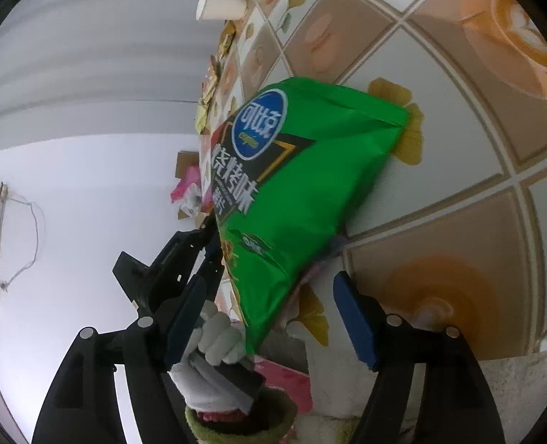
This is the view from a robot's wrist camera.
please estimate depth for the spot at pixel (280, 38)
Tell me briefly.

Roughly 185mm.

Can you tell me whether the spot at pixel (367, 335) or the spot at pixel (373, 223) is closer to the camera? Tell me briefly.

Looks like the spot at pixel (367, 335).

Depth estimate for the spot at pixel (365, 244), please. Tell me briefly.

The depth is 119mm.

Answer this for the image: the spot at pixel (366, 137) closer to the camera than the spot at pixel (116, 124)?

Yes

distance camera the spot at pixel (113, 318)
Tell me briefly.

About 1132mm.

How far is the spot at pixel (365, 244) located from the spot at pixel (366, 137)? Tell me briefly.

I'd say 59mm.

